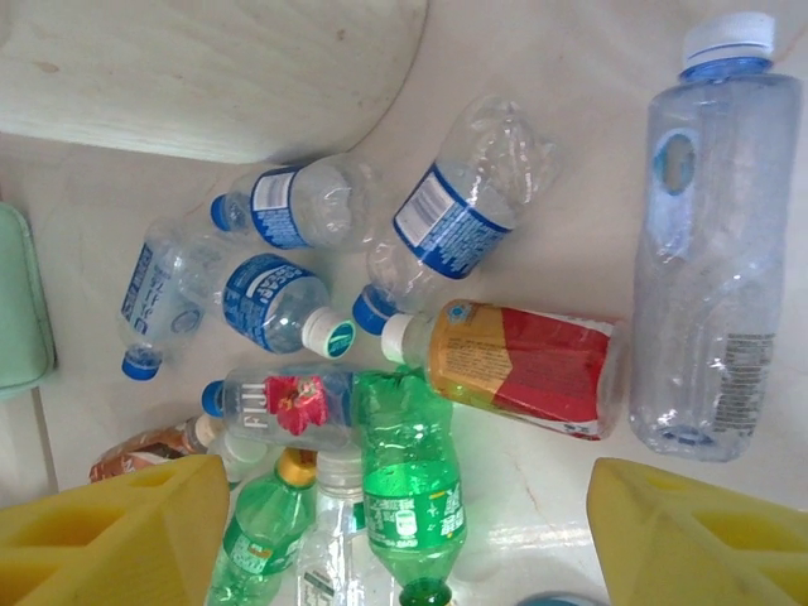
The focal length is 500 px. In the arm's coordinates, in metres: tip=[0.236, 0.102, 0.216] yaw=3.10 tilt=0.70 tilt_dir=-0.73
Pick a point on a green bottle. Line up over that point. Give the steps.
Green bottle: at (410, 486)
Going straight down, the gripper lands at: (593, 367)
Offset right in the image ≈ -0.098 m
Offset up in the image ≈ -0.078 m
Image right, in the arm's axes = (cos(yaw), sin(yaw)) = (cos(3.10), sin(3.10)) = (-0.999, 0.042)
Image up, in the arm's axes = (-sin(yaw), cos(yaw)) = (-0.042, -0.999)
Move = offset right × image right + offset up × image up = -0.098 × (-0.999, 0.042) + (-0.078) × (-0.042, -0.999) = (0.101, 0.074) m
Target = tip + move = (0.236, 0.102) + (0.101, 0.074) = (0.337, 0.176) m
Length of the move = √(0.101² + 0.074²) = 0.125 m
Lined up already (within 0.02 m)? 0.125 ≥ 0.02, so no
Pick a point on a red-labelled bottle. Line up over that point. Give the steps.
Red-labelled bottle: at (530, 369)
Going straight down, the gripper lands at: (593, 367)
Offset right in the image ≈ -0.028 m
Offset up in the image ≈ -0.003 m
Image right, in the arm's axes = (cos(yaw), sin(yaw)) = (cos(3.10), sin(3.10)) = (-0.999, 0.042)
Image up, in the arm's axes = (-sin(yaw), cos(yaw)) = (-0.042, -0.999)
Move = offset right × image right + offset up × image up = -0.028 × (-0.999, 0.042) + (-0.003) × (-0.042, -0.999) = (0.028, 0.002) m
Target = tip + move = (0.236, 0.102) + (0.028, 0.002) = (0.264, 0.104) m
Length of the move = √(0.028² + 0.002²) = 0.028 m
Lined up already (within 0.02 m)? 0.028 ≥ 0.02, so no
